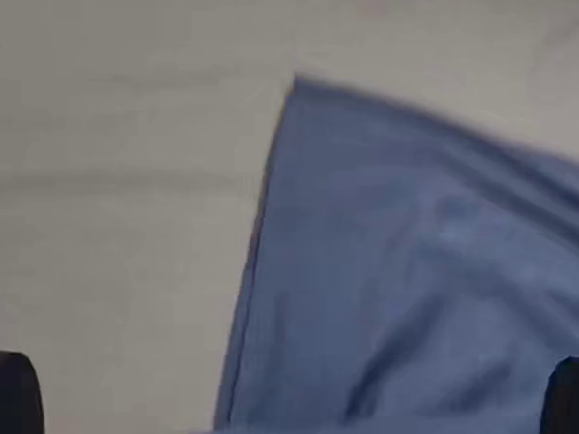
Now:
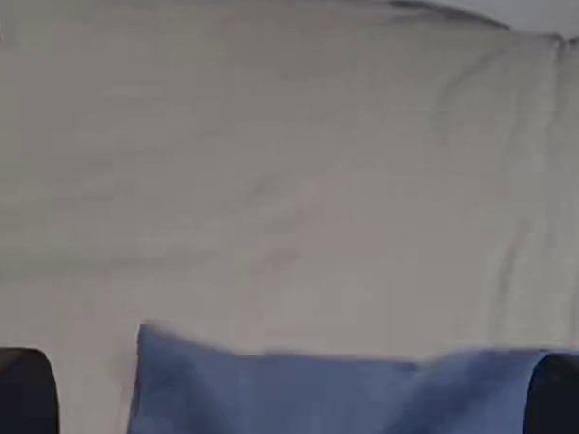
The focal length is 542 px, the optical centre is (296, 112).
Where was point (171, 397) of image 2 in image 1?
[250, 327]
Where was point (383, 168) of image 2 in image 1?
[472, 119]
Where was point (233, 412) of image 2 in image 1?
[312, 350]
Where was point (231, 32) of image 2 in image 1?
out of view
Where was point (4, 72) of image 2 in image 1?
out of view
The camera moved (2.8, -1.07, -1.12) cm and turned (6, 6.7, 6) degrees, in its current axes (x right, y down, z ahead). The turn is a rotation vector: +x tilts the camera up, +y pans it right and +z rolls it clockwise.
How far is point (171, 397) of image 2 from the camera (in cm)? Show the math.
In image 1: (250, 327)
Lens distortion: too large to triangulate
Depth by eye ≈ 27.9 cm
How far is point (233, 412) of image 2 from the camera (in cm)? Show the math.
In image 1: (312, 350)
Lens distortion: too large to triangulate
Depth by eye ≈ 27.6 cm
